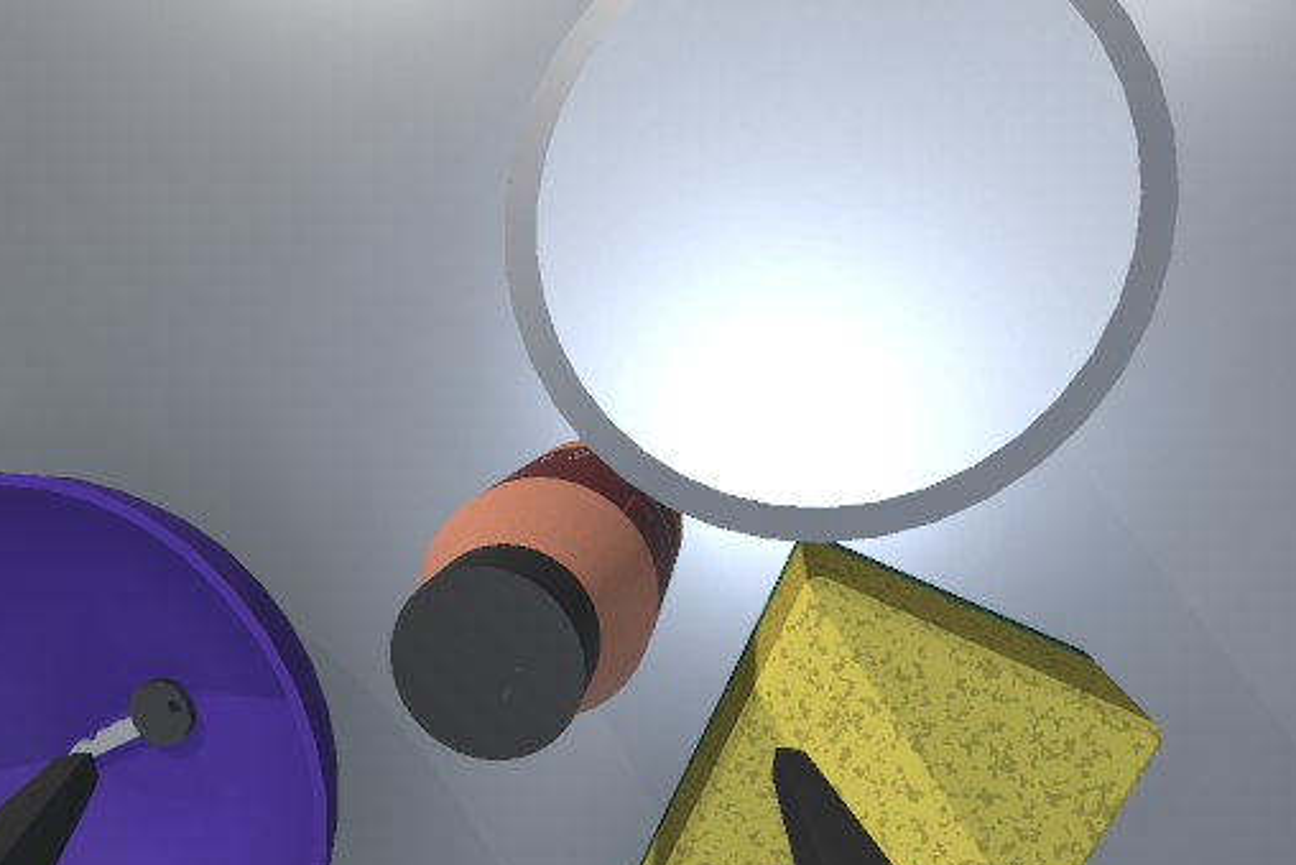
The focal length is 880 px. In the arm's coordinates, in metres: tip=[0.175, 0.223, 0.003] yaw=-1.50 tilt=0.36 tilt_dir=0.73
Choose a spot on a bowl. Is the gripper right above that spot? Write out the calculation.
Bowl: at (44, 662)
Going straight down, the gripper lands at: (456, 732)
Error right in the image ≈ -0.157 m
Error up in the image ≈ -0.036 m (as if seen from straight overhead; perspective puts the point's pixel above the landing spot)
Image right, in the arm's axes = (cos(yaw), sin(yaw)) = (cos(-1.50), sin(-1.50)) = (0.071, -0.997)
Image up, in the arm's axes = (-sin(yaw), cos(yaw)) = (0.997, 0.071)
Move = error right × image right + error up × image up = -0.157 × (0.071, -0.997) + (-0.036) × (0.997, 0.071) = (-0.047, 0.154) m
Goal = tip + move = (0.175, 0.223) + (-0.047, 0.154) = (0.128, 0.377) m
Distance to move = √((-0.047)² + 0.154²) = 0.161 m
Lined up (within 0.02 m)? 0.161 ≥ 0.02, so no
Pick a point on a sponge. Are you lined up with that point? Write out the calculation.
Sponge: at (909, 743)
Going straight down, the gripper lands at: (456, 732)
Error right in the image ≈ 0.073 m
Error up in the image ≈ -0.020 m
Image right, in the arm's axes = (cos(yaw), sin(yaw)) = (cos(-1.50), sin(-1.50)) = (0.071, -0.997)
Image up, in the arm's axes = (-sin(yaw), cos(yaw)) = (0.997, 0.071)
Move = error right × image right + error up × image up = 0.073 × (0.071, -0.997) + (-0.020) × (0.997, 0.071) = (-0.015, -0.074) m
Goal = tip + move = (0.175, 0.223) + (-0.015, -0.074) = (0.160, 0.149) m
Distance to move = √((-0.015)² + (-0.074)²) = 0.076 m
Lined up (within 0.02 m)? 0.076 ≥ 0.02, so no
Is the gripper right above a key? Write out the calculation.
Key: at (149, 718)
Going straight down, the gripper lands at: (456, 732)
Error right in the image ≈ -0.121 m
Error up in the image ≈ -0.049 m
Image right, in the arm's axes = (cos(yaw), sin(yaw)) = (cos(-1.50), sin(-1.50)) = (0.071, -0.997)
Image up, in the arm's axes = (-sin(yaw), cos(yaw)) = (0.997, 0.071)
Move = error right × image right + error up × image up = -0.121 × (0.071, -0.997) + (-0.049) × (0.997, 0.071) = (-0.057, 0.117) m
Goal = tip + move = (0.175, 0.223) + (-0.057, 0.117) = (0.118, 0.340) m
Distance to move = √((-0.057)² + 0.117²) = 0.130 m
Lined up (within 0.02 m)? 0.130 ≥ 0.02, so no
